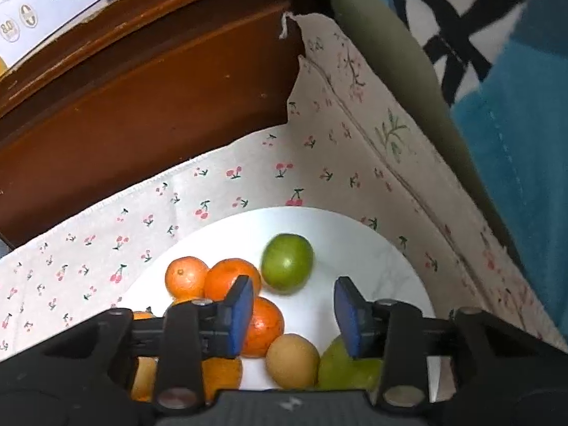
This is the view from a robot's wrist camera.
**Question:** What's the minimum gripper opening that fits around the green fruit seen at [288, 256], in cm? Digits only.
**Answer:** 2.9

